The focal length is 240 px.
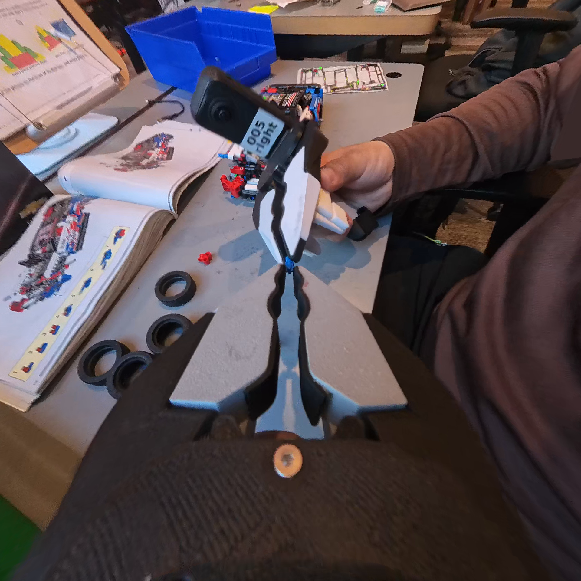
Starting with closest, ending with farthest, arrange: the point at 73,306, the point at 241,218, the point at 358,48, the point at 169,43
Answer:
the point at 73,306, the point at 241,218, the point at 169,43, the point at 358,48

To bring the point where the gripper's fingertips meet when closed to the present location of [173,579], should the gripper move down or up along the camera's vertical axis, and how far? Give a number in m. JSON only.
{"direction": "down", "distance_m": 0.059}

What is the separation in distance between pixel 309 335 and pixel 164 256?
0.297 m

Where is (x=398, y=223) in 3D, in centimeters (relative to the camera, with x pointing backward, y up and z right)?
(-93.3, 25.8, 41.2)

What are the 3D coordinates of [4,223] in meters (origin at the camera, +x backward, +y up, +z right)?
(-0.335, 0.092, -0.393)

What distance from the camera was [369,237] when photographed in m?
0.313

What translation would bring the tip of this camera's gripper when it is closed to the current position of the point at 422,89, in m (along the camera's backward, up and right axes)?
(-0.846, 0.807, 0.542)

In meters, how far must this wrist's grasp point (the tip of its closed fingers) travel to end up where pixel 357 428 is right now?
0.107

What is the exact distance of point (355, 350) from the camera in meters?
0.079

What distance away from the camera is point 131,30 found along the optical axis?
22.51 inches

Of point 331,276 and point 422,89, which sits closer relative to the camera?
point 331,276

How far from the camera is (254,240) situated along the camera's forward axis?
0.324m

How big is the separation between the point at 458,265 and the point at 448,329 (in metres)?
0.143

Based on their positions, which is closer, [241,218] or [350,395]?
[350,395]

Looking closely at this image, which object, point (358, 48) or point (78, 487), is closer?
point (78, 487)

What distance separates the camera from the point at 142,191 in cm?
34.7

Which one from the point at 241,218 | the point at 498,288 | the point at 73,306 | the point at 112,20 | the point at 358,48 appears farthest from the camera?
the point at 112,20

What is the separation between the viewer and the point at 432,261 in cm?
38.4

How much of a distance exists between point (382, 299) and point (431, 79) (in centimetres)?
123.6

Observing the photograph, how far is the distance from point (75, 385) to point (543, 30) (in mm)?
1269

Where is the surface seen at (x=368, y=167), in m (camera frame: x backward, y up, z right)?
(-0.242, 0.122, 0.077)

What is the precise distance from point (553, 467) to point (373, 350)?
0.191 metres

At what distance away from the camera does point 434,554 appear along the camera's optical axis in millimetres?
39

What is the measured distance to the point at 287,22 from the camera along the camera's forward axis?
61.1 centimetres

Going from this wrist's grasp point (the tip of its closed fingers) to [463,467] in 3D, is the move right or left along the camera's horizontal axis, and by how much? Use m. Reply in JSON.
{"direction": "right", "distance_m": 0.037}

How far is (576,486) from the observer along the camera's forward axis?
14.8cm

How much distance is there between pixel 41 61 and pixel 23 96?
79 mm
